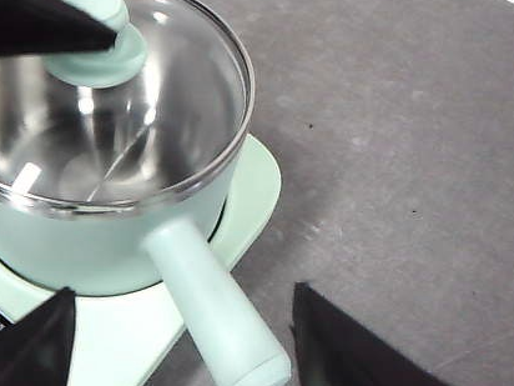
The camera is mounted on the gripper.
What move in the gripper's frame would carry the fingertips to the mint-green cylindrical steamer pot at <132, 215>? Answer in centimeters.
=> left 2.2 centimeters; down 3.3 centimeters; forward 11.3 centimeters
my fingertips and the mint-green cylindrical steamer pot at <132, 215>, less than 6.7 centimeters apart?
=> nope
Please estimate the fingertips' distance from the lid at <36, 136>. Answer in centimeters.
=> 16.5 centimeters
